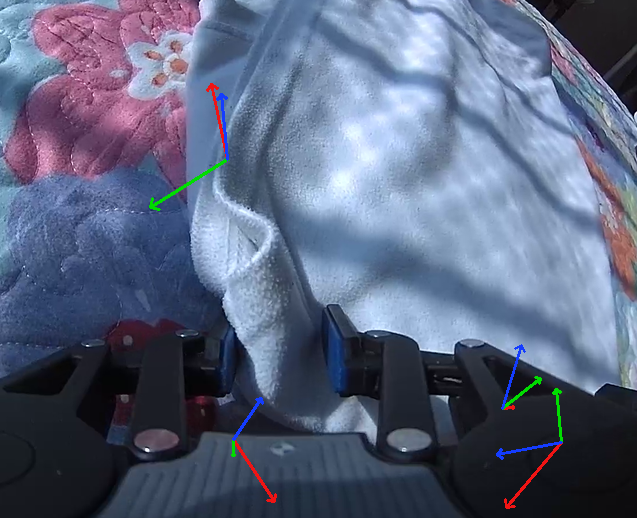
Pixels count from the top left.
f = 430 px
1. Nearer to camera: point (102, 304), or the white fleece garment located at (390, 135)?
point (102, 304)
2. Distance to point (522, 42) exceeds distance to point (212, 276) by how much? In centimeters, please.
28.8 centimetres
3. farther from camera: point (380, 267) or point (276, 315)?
point (380, 267)
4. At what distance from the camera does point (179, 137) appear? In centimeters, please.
17.1 centimetres
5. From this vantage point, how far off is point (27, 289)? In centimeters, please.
11.5 centimetres
